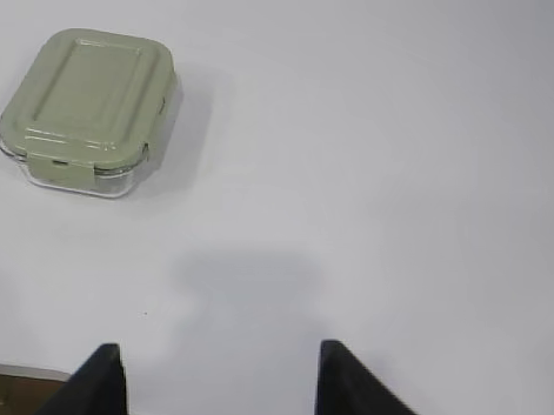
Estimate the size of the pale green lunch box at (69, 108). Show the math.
Real size ≈ 11.0 cm
Endpoints: (12, 98), (166, 125)
Size in pixels = √((166 - 12)² + (125 - 98)²) = 156 px
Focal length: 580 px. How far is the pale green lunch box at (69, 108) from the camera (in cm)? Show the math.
Depth = focal length · real size / size in pixels = 580 · 11.0 / 156 = 40.9 cm
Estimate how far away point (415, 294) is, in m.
0.41
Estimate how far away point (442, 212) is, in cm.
46.1
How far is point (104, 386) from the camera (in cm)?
9.8
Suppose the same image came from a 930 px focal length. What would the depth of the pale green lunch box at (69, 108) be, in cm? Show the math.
Depth = focal length · real size / size in pixels = 930 · 11.0 / 156 = 65.6 cm
